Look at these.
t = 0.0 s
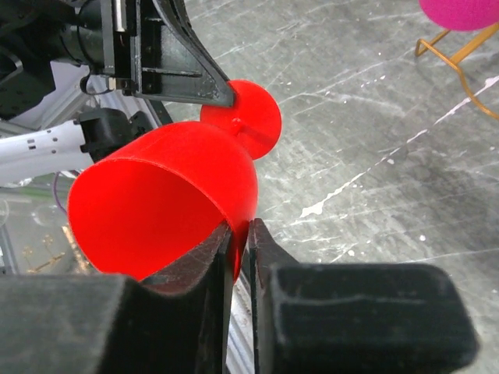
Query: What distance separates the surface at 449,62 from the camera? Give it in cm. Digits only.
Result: 38.6
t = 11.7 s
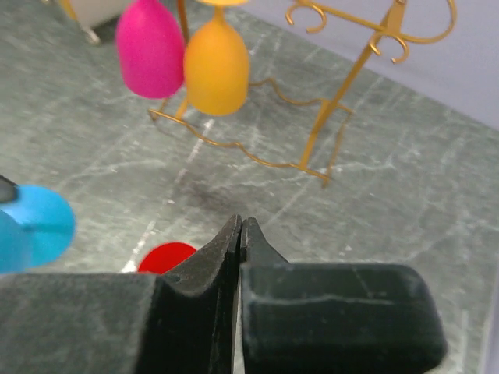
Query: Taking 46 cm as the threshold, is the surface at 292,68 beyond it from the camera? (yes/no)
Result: Yes.
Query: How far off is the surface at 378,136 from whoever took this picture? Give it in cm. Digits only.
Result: 62.1
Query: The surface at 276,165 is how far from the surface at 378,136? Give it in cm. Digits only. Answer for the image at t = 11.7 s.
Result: 22.8
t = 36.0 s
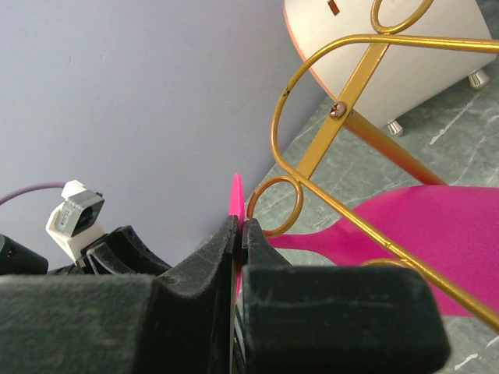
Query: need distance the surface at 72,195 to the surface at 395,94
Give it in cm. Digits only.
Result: 40.6
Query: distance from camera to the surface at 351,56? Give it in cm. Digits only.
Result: 35.7
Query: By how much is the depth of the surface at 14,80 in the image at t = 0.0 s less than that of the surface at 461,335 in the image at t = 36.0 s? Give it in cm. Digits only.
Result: 7.1
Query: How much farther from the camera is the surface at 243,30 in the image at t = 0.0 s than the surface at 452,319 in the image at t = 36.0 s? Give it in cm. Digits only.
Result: 19.6
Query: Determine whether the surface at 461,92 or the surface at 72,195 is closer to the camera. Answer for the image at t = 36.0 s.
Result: surface at 72,195
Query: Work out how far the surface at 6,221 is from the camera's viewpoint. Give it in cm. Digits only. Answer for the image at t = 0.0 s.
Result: 73.5
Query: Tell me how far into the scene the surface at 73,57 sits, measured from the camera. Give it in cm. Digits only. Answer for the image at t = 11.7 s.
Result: 59.0
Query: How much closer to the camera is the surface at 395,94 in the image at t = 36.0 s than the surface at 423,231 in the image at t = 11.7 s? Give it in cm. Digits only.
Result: 17.9
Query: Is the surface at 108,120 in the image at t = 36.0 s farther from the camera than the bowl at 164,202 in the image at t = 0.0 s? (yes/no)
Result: Yes.
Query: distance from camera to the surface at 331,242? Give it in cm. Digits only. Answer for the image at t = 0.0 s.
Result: 44.8
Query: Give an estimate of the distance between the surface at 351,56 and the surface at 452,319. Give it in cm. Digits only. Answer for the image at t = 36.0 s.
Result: 33.4
